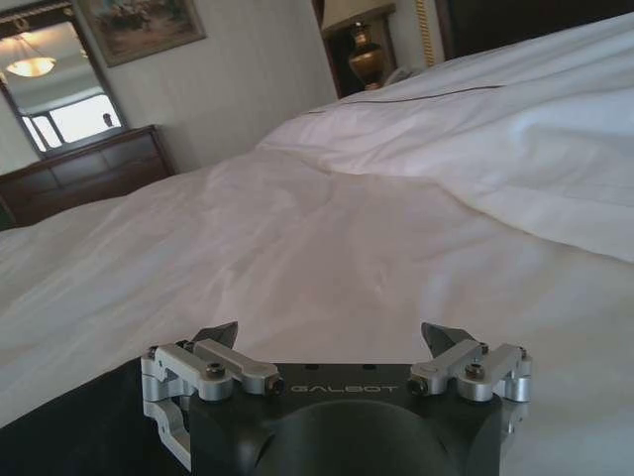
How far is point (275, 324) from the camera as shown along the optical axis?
0.931 feet

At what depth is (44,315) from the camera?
17.74 inches

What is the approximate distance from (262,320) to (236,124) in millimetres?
3307

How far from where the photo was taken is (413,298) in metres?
0.264

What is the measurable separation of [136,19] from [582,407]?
360.8 cm

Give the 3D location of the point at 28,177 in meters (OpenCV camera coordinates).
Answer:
(-1.938, -0.438, 2.625)

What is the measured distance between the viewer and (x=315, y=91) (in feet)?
11.380

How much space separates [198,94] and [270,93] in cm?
60.9

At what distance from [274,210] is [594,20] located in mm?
1298

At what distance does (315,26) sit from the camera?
10.782 feet

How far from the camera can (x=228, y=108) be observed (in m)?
3.307

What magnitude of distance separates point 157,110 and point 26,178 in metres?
1.079

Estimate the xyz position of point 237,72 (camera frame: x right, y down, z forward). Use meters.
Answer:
(-0.632, -1.415, 3.250)

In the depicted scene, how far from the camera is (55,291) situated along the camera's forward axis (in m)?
0.514

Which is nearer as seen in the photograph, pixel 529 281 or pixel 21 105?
pixel 529 281

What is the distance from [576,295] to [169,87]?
3.448 m

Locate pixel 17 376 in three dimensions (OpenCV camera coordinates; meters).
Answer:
(-0.262, 0.120, 0.342)

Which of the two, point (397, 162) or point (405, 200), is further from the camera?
point (397, 162)

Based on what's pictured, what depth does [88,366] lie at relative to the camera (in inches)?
12.89

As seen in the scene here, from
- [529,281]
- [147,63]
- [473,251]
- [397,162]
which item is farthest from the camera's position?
[147,63]

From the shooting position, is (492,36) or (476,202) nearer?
(476,202)

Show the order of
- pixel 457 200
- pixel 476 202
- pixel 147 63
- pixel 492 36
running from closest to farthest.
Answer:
pixel 476 202 → pixel 457 200 → pixel 492 36 → pixel 147 63

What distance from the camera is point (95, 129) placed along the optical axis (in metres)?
3.055
